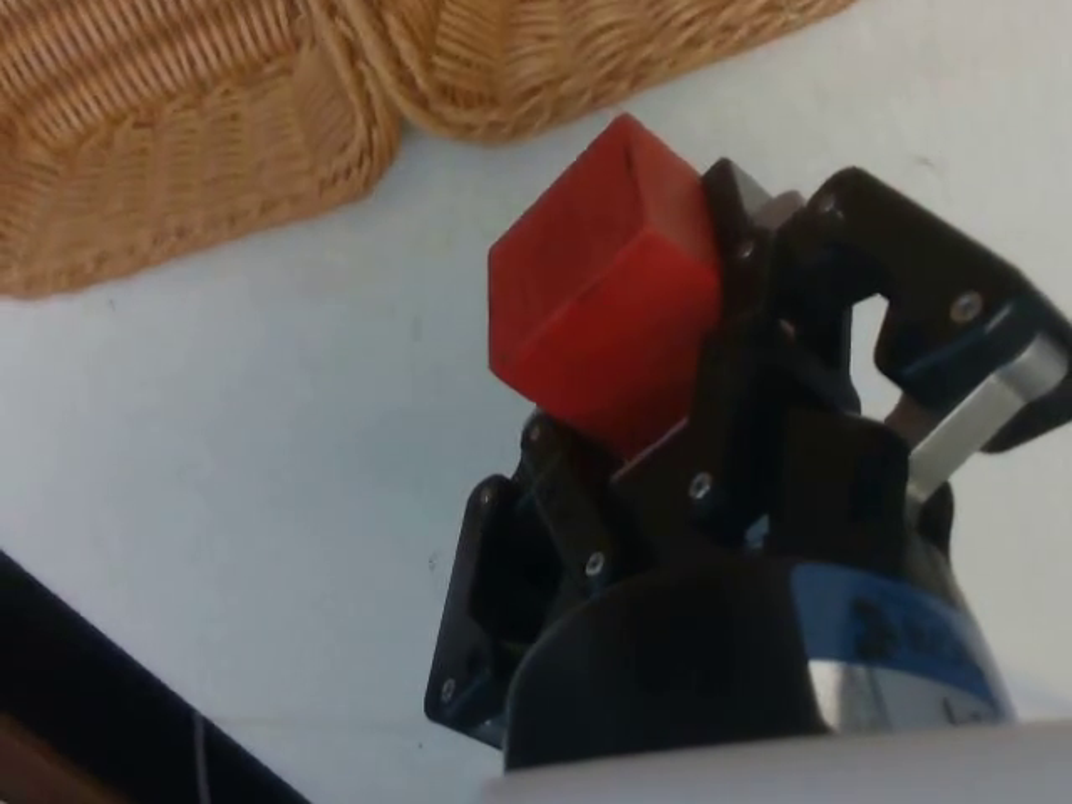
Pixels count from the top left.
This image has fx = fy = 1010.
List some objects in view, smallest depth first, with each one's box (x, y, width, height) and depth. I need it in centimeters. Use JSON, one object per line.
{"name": "brown wicker basket", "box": [340, 0, 513, 142], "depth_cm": 32.9}
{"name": "brown wicker basket", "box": [0, 0, 400, 296], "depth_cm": 39.9}

